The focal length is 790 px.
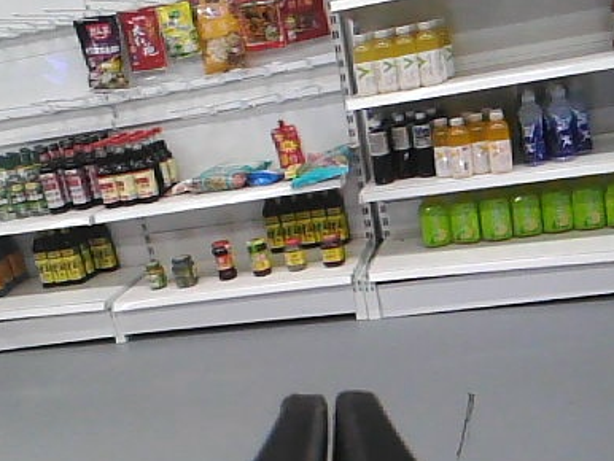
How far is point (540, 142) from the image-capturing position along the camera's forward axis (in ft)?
7.911

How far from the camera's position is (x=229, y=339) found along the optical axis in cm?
264.2

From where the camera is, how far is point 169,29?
109.87 inches

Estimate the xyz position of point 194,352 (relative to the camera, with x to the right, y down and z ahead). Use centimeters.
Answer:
(-37.1, 40.4, 259.7)

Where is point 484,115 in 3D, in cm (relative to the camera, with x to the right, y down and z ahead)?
(54.1, -35.2, 240.6)

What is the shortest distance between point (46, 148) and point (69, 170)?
17.6cm

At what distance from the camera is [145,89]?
114.01 inches

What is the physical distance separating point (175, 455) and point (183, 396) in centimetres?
32.9

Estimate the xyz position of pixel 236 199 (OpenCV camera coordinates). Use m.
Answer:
(-0.234, -0.101, 2.598)

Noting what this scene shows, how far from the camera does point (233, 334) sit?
268.1 centimetres

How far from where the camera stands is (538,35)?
2.532 metres

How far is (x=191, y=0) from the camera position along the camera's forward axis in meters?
2.752

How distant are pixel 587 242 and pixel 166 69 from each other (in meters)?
1.568

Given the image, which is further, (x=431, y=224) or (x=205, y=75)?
(x=205, y=75)

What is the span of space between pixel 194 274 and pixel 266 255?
292 millimetres

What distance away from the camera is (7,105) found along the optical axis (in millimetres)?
3091

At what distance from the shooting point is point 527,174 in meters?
2.357

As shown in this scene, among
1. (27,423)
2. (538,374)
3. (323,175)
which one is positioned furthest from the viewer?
(323,175)

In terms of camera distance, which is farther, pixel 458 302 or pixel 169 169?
pixel 169 169

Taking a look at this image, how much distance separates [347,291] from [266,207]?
0.491 meters

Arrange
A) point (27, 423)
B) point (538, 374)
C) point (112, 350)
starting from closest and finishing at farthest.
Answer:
point (538, 374)
point (27, 423)
point (112, 350)

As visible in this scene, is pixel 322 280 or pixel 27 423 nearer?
pixel 27 423

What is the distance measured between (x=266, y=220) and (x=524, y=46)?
105.2 cm
